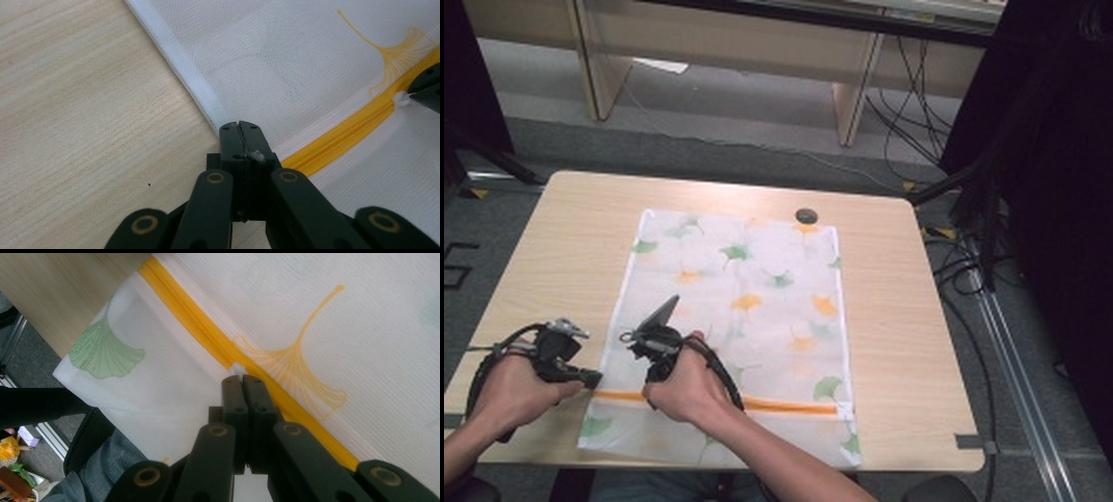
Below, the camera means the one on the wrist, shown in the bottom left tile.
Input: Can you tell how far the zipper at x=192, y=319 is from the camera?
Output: 12 cm
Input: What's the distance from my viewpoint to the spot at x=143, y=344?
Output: 12 cm
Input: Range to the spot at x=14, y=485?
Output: 91 cm
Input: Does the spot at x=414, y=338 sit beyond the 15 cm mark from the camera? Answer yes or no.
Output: no
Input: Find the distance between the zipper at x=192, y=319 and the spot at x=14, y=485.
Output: 123 cm
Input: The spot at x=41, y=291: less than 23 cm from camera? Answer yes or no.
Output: yes
